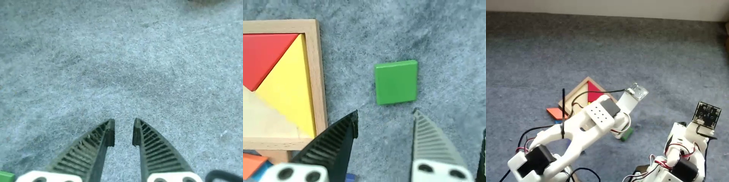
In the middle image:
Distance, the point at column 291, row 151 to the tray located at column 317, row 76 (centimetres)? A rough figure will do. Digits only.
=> 9
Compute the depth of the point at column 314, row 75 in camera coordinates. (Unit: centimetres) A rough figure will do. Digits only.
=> 15
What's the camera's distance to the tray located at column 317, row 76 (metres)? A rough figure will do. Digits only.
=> 0.15
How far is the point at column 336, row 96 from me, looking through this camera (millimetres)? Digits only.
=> 161
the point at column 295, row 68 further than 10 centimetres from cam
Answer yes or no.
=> yes
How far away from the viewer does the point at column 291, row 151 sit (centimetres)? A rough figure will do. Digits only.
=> 18
